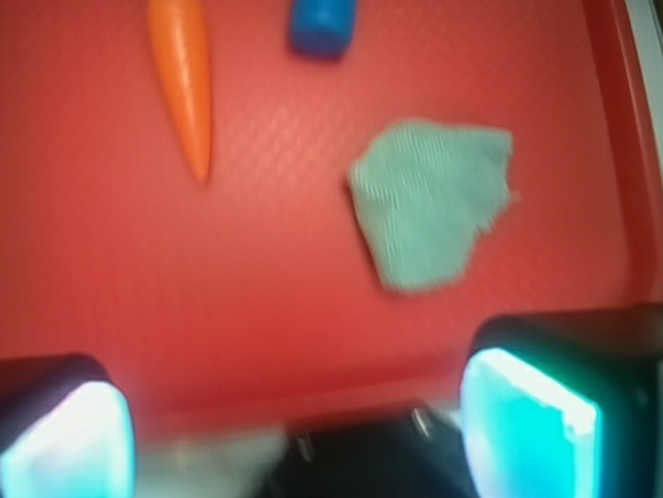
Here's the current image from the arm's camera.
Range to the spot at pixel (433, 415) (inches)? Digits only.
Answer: 10.1
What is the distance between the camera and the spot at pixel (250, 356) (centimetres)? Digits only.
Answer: 25.1
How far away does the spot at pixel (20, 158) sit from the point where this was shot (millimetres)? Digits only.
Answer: 233
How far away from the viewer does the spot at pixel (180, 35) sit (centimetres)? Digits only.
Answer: 22.9
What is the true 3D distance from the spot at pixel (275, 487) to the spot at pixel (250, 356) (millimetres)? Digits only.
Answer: 69
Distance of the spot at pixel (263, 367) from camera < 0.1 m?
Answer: Nope
